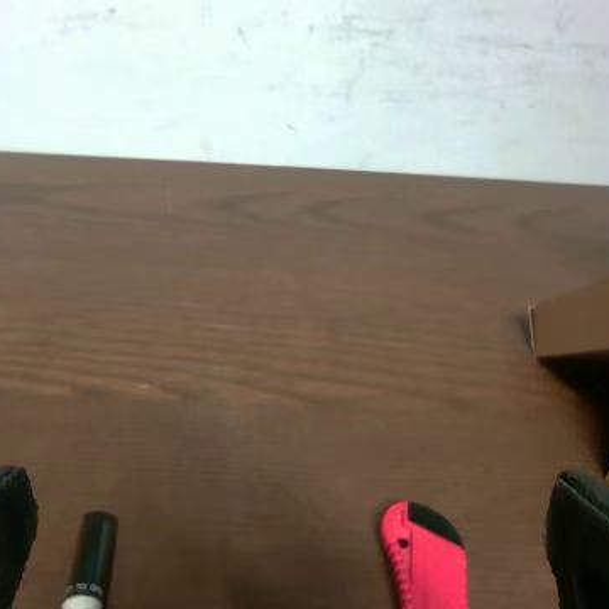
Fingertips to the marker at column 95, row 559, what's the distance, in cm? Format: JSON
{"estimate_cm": 17}
